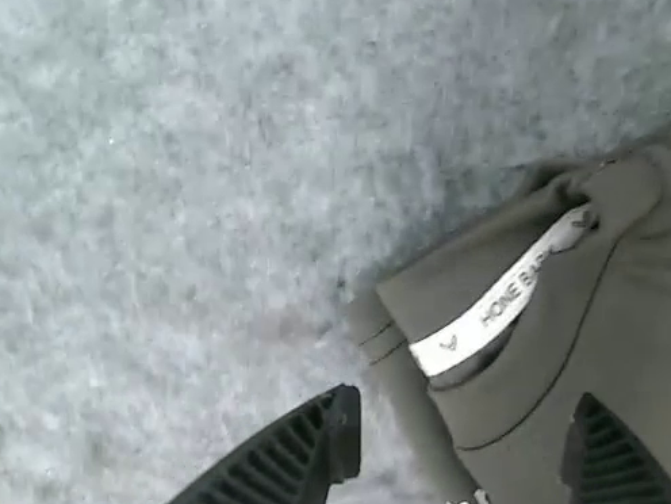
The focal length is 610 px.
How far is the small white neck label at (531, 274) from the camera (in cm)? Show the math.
Real span ≈ 5.5 cm
Edges: (421, 367), (592, 224)
Span in pixels = √((592 − 421)² + (367 − 224)²) = 223 px
Distance = focal length × real span ÷ span in pixels = 610 × 5.5 ÷ 223 = 15.0 cm
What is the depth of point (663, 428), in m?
0.16
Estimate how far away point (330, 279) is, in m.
0.17
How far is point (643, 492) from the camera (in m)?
0.10
